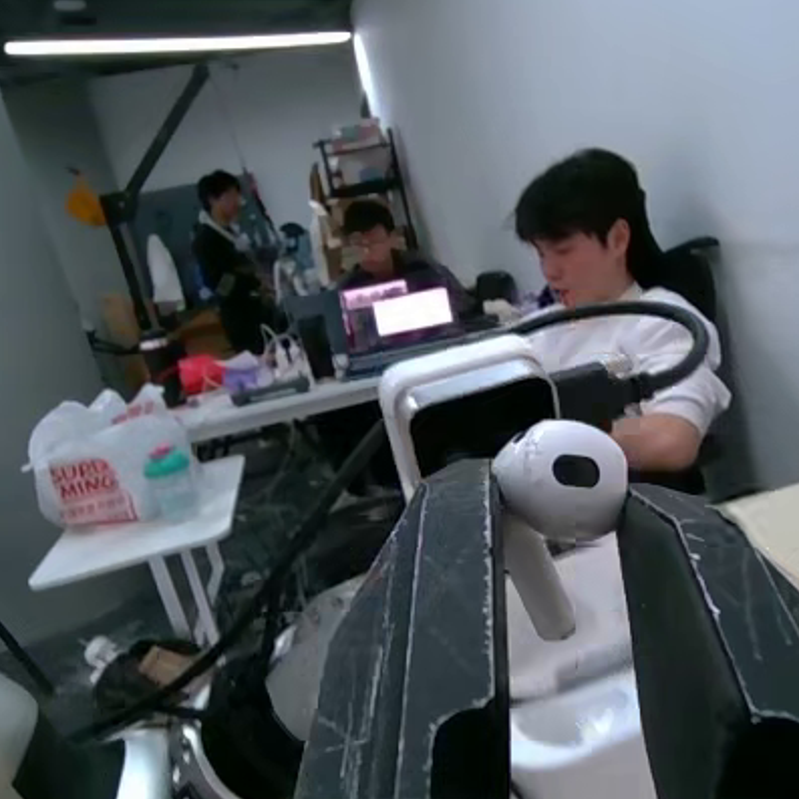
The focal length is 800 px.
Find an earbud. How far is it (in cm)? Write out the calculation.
Pixel: (562, 471)
Endpoints: (560, 421), (560, 540)
Span in pixels = 540 - 421 = 119 px
True span: about 1.5 cm
Distance = focal length * true span / span in pixels = 800 * 1.5 / 119 = 10.1 cm
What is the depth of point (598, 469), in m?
0.101
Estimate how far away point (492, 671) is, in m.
0.062
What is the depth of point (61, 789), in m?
0.295
